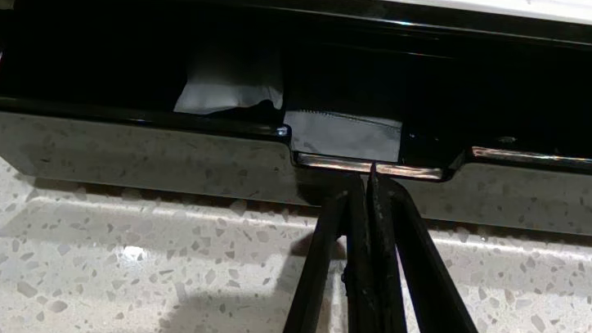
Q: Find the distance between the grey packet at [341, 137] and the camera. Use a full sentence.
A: The depth of the grey packet at [341, 137] is 16.8 centimetres.
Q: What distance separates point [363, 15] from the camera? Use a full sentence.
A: Point [363, 15] sits 13.0 centimetres from the camera.
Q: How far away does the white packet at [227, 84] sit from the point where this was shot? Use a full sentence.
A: The estimated depth of the white packet at [227, 84] from the camera is 16.3 centimetres.
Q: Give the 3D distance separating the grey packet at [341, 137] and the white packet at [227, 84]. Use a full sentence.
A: The grey packet at [341, 137] and the white packet at [227, 84] are 3.8 centimetres apart.
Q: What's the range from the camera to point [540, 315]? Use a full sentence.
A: Looking through the camera, point [540, 315] is about 16.5 centimetres away.
